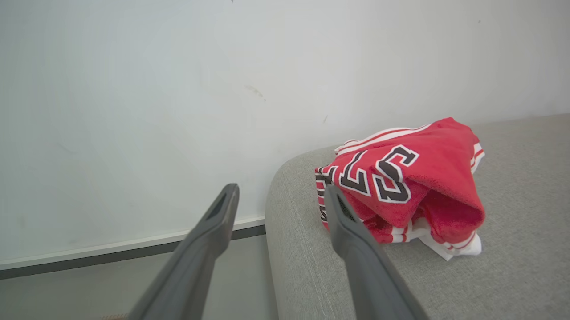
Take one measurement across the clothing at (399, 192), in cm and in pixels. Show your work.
Real span ≈ 12.1 cm
Endpoints: (399, 127), (400, 241)
Span in the image = √((400 - 399)² + (241 - 127)²) = 114 px
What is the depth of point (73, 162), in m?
0.461
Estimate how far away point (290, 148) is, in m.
0.548
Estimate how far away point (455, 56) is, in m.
0.488
